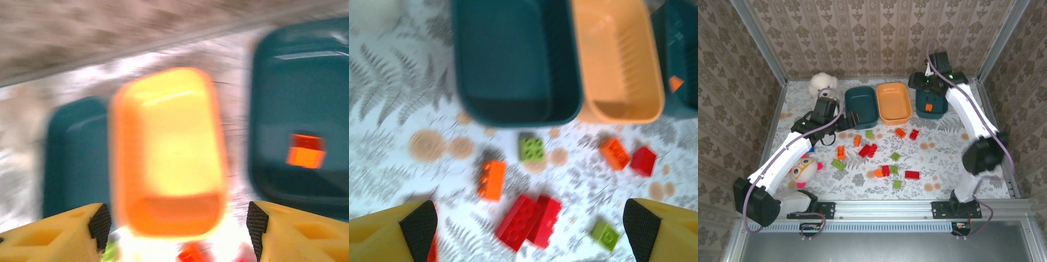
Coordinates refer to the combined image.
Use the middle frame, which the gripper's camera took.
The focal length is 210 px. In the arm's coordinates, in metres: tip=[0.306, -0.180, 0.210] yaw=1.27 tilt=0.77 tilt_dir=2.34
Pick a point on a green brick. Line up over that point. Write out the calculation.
Green brick: pixel (531, 148)
Spot straight below the gripper: (464, 188)
Gap right in the picture ≈ 0.085 m
Gap up in the picture ≈ 0.051 m
Picture right, in the arm's axes = (cos(yaw), sin(yaw)) = (cos(1.27), sin(1.27)) = (0.296, 0.955)
Picture up, in the arm's axes = (-sin(yaw), cos(yaw)) = (-0.955, 0.296)
Move = gap right · picture right + gap up · picture up = 0.085 · (0.296, 0.955) + 0.051 · (-0.955, 0.296) = (-0.024, 0.096) m
Goal = tip + move = (0.306, -0.180) + (-0.024, 0.096) = (0.282, -0.084) m
Distance to move = √((-0.024)² + 0.096²) = 0.099 m
Lined up to begin with (within 0.02 m)? 0.099 ≥ 0.02, so no
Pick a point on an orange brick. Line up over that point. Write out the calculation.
Orange brick: pixel (492, 179)
Spot straight below the gripper: (464, 188)
Gap right in the picture ≈ 0.027 m
Gap up in the picture ≈ 0.011 m
Picture right, in the arm's axes = (cos(yaw), sin(yaw)) = (cos(1.27), sin(1.27)) = (0.296, 0.955)
Picture up, in the arm's axes = (-sin(yaw), cos(yaw)) = (-0.955, 0.296)
Move = gap right · picture right + gap up · picture up = 0.027 · (0.296, 0.955) + 0.011 · (-0.955, 0.296) = (-0.003, 0.029) m
Goal = tip + move = (0.306, -0.180) + (-0.003, 0.029) = (0.303, -0.151) m
Distance to move = √((-0.003)² + 0.029²) = 0.029 m
Lined up to begin with (within 0.02 m)? 0.029 ≥ 0.02, so no
